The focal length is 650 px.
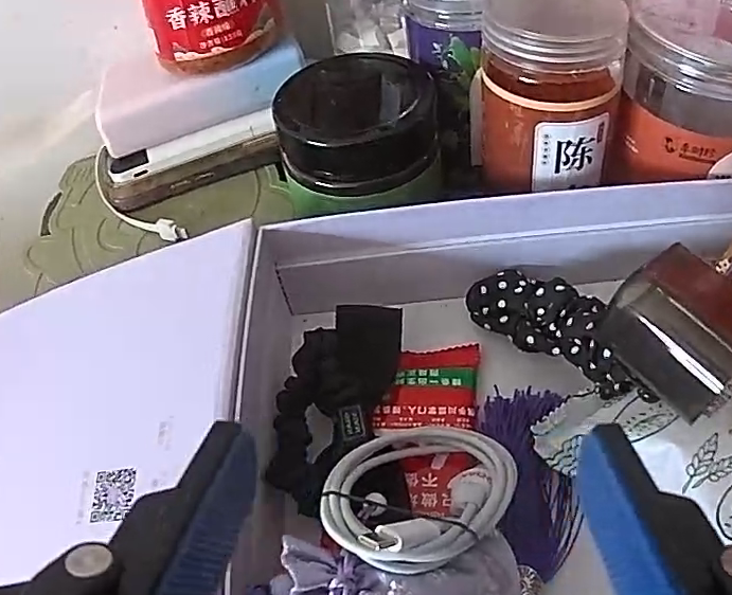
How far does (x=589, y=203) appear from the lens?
25.6 cm

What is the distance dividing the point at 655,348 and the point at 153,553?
153 millimetres

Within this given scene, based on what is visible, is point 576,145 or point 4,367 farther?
point 4,367

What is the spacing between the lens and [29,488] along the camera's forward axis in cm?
22.2

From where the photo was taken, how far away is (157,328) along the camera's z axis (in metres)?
0.243

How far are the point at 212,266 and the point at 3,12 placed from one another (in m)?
0.229

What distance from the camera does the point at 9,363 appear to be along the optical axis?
0.912 ft

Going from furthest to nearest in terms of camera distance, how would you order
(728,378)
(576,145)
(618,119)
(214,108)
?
(214,108)
(618,119)
(576,145)
(728,378)

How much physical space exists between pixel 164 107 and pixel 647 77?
0.801 ft

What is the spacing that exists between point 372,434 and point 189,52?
0.211 m

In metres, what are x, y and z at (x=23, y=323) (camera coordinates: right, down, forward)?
(-0.170, 0.015, 0.292)

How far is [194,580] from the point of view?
88 mm

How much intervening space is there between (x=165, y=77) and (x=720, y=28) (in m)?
0.282

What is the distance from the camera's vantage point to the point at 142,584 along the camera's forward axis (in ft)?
0.259

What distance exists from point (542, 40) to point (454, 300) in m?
0.123

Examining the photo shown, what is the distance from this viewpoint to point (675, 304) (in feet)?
0.592

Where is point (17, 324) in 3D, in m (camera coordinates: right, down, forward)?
(-0.176, 0.016, 0.295)

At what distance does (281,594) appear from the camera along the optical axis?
6.80 inches

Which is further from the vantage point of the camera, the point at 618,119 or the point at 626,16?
the point at 618,119

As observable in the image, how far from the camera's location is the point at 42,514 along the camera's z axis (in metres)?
0.211

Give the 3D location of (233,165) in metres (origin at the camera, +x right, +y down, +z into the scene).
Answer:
(-0.076, -0.074, 0.362)

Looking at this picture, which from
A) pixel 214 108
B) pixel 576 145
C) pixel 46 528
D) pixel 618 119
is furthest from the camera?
pixel 214 108

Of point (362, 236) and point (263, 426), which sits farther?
point (362, 236)
